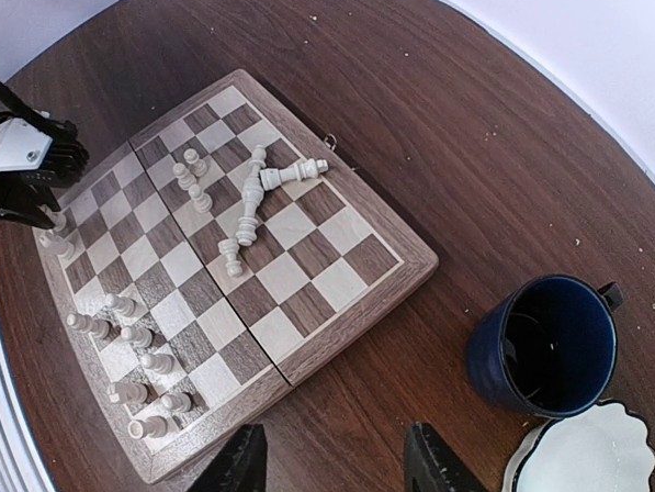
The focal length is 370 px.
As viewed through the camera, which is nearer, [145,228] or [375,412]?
[375,412]

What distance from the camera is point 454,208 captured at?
1.035ft

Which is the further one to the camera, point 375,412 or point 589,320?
point 375,412

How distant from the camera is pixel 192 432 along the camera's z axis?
23.4cm

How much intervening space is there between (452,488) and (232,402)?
0.694 ft

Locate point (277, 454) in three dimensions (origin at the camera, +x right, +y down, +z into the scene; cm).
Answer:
(-3.8, 15.7, 24.9)

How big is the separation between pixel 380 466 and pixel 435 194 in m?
0.230

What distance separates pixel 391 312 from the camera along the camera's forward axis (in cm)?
28.6

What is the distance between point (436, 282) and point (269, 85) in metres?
0.273

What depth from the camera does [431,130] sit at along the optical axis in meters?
0.348

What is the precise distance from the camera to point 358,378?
26.8cm

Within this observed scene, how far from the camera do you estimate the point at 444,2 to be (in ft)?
1.440

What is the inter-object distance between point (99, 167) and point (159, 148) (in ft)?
0.238

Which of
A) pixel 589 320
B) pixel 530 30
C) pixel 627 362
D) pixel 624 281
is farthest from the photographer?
pixel 530 30

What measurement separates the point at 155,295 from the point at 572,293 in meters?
0.305

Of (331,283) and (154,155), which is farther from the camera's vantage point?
(154,155)

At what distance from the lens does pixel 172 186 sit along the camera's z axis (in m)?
0.311

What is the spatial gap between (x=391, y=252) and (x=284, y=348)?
0.105 m

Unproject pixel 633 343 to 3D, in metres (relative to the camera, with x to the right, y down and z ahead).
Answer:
(0.284, 0.091, 0.257)

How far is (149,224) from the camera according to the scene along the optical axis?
29.8 cm

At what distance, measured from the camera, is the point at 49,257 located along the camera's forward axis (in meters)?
0.294

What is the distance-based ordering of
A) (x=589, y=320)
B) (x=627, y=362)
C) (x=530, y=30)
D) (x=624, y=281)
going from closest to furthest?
(x=589, y=320) → (x=627, y=362) → (x=624, y=281) → (x=530, y=30)

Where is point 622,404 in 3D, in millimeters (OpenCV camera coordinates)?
(222, 120, 201)
